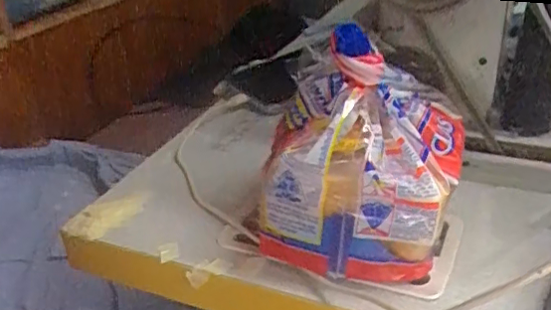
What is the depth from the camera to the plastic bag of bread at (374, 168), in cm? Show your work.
Edge pixels: (358, 24), (282, 261)
Physical size across the line of sight ≈ 15.3 cm
Size in pixels = √((358 - 282)² + (261 - 24)²) = 249 px
Focal length ≈ 560 px
Distance = focal length × physical size / size in pixels = 560 × 15.3 / 249 = 34.4 cm
